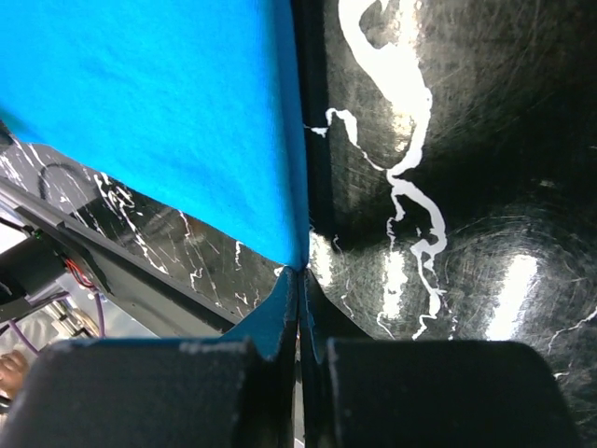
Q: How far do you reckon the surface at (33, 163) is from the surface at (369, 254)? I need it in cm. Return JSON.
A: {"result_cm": 35.6}
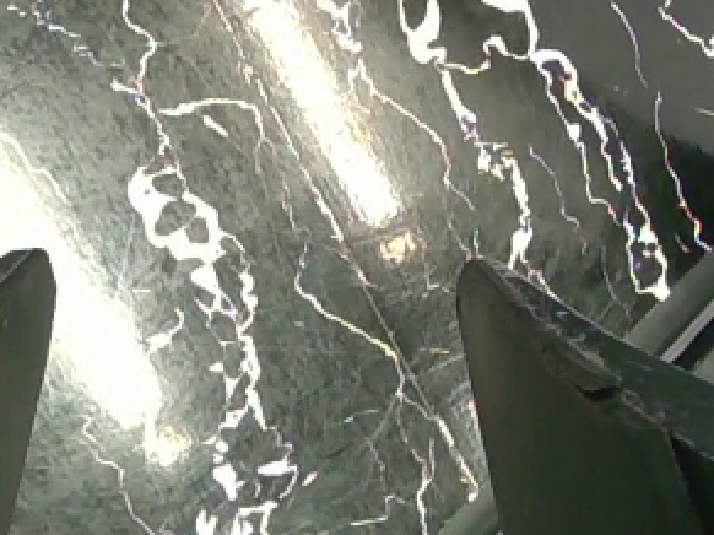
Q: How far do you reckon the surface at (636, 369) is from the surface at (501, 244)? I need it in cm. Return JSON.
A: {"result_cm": 31.9}
